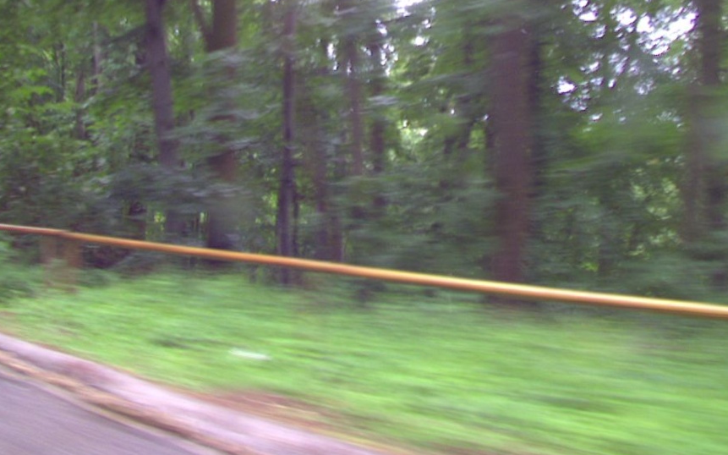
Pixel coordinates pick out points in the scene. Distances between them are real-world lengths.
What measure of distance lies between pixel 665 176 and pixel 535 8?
37.6ft

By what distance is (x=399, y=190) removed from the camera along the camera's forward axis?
1512 cm

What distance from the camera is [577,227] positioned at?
58.0ft

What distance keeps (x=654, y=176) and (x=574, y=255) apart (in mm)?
2394

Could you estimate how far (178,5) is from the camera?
22.3 metres

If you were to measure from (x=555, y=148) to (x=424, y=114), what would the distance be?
2855 mm

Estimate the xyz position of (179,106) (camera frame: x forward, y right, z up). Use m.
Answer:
(24.90, -5.53, 3.54)

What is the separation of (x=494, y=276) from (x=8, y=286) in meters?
7.38

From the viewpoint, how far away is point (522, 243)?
1380 cm

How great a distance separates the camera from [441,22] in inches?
386

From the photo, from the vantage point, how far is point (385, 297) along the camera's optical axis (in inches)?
511

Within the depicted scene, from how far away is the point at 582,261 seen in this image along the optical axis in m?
17.6

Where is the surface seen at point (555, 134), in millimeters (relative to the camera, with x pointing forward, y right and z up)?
(17875, 4013, 1908)

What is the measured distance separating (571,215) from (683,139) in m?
5.10

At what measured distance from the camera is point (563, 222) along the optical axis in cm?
1737

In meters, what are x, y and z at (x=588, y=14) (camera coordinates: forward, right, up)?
(21.99, 5.84, 5.40)

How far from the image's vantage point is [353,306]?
3114 centimetres

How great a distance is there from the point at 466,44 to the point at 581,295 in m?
8.45
